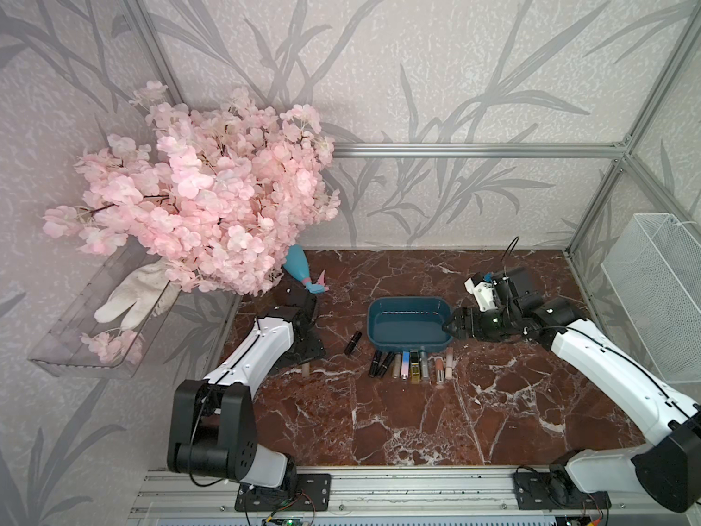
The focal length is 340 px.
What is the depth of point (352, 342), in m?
0.975
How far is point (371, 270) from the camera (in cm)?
117.9
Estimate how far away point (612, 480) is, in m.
0.550
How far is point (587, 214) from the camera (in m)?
1.140
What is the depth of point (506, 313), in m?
0.653
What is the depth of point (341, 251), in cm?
124.6
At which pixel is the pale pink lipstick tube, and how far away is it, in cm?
(449, 352), 96.6 cm
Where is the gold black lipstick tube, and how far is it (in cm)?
(416, 354), 94.6 cm
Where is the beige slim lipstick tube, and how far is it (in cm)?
(397, 357), 94.9 cm
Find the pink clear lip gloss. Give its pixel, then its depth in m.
(439, 361), 0.944 m
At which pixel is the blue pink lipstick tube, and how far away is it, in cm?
(405, 357), 94.3 cm
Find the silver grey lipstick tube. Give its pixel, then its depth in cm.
(423, 358), 94.5 cm
